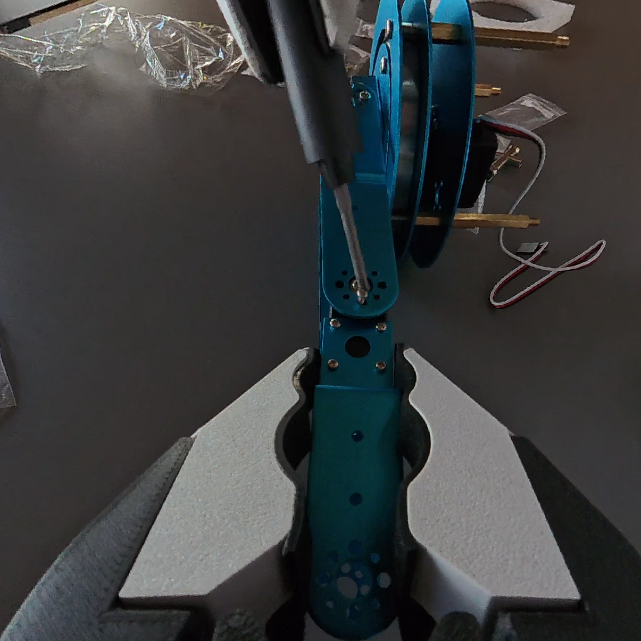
At what distance from the camera does pixel (146, 569) appear?
1. 6.4 centimetres
2. 10.5 centimetres
3. 27.7 centimetres
4. 17.0 centimetres
=> 1.
is pixel (520, 144) nearer to camera compared to pixel (364, 94)
1. No
2. Yes
=> 1.
Between pixel (638, 501) and pixel (382, 88), what's the distance?
1. 54.8 centimetres
2. 34.3 centimetres
3. 21.5 centimetres
=> 3.
Nearer to camera: pixel (174, 350), or pixel (342, 609)?
1. pixel (342, 609)
2. pixel (174, 350)
=> 1.
At what distance from the camera does pixel (382, 88) appear?
1. 180.6 centimetres
2. 41.8 centimetres
3. 86.9 centimetres
4. 20.1 centimetres
=> 4.
Next, the distance between pixel (520, 144) and pixel (342, 609).
1. 37.2 centimetres
2. 57.9 centimetres
=> 1.
Depth estimate for pixel (638, 501), please.
1. 7.4 centimetres
2. 4.9 centimetres
3. 11.2 centimetres
4. 17.0 centimetres
=> 4.
